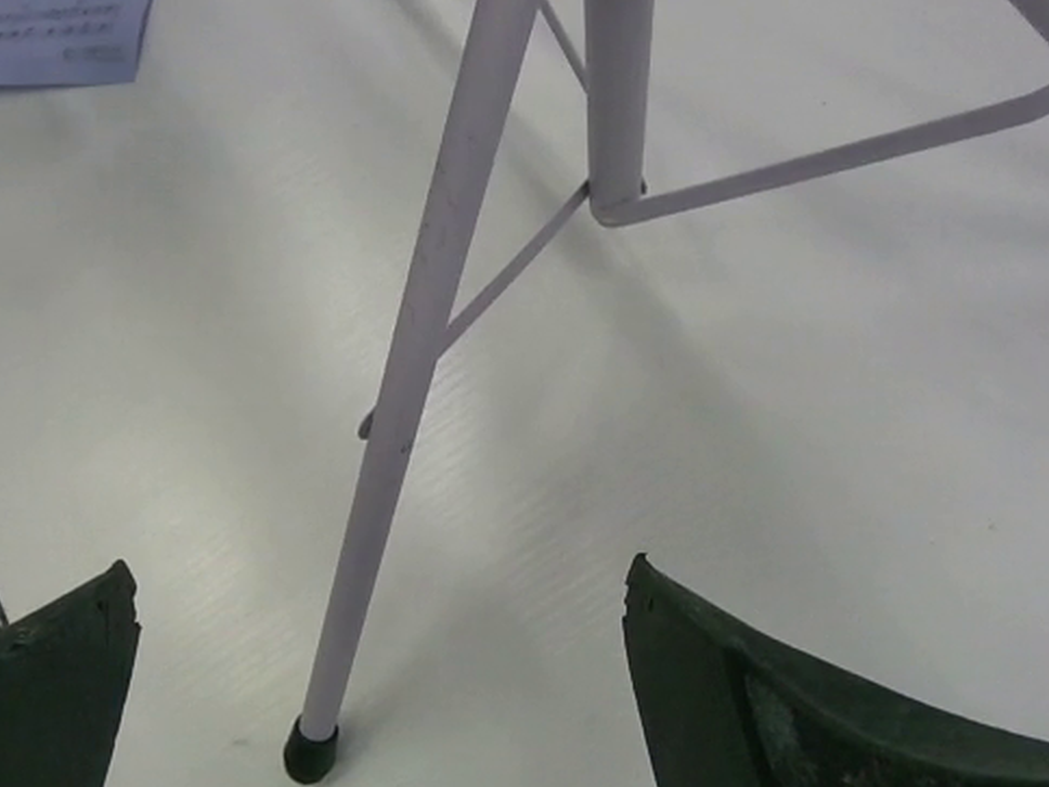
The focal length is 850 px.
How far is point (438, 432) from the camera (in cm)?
36.6
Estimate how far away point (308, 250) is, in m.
0.40
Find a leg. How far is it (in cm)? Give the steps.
Location: (607, 40)
Endpoints: (588, 88), (646, 88)
Apparent span = 646 - 588 = 58 px
Physical span ≈ 1.8 cm
Distance from the camera = focal length · physical span / apparent span = 850 · 1.8 / 58 = 26.4 cm
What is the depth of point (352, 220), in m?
0.41
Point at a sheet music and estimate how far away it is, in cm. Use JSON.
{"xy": [57, 18], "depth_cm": 47.7}
